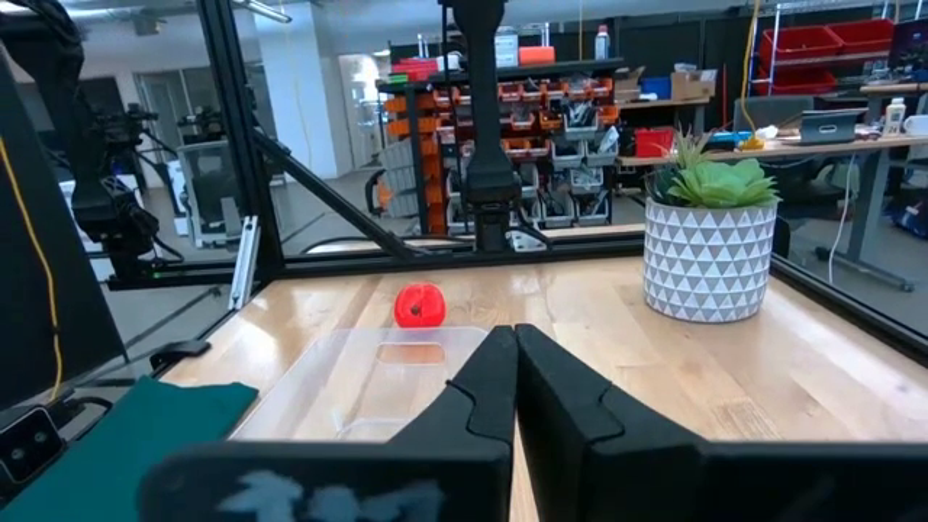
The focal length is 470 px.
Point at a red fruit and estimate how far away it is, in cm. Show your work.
Location: (416, 306)
Endpoints: (395, 305), (444, 305)
Apparent size = 444 - 395 = 49 px
True size ≈ 5.5 cm
Depth = focal length · true size / apparent size = 470 · 5.5 / 49 = 52.8 cm
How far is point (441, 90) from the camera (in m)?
2.475
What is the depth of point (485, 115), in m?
0.674
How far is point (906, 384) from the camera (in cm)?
37.5
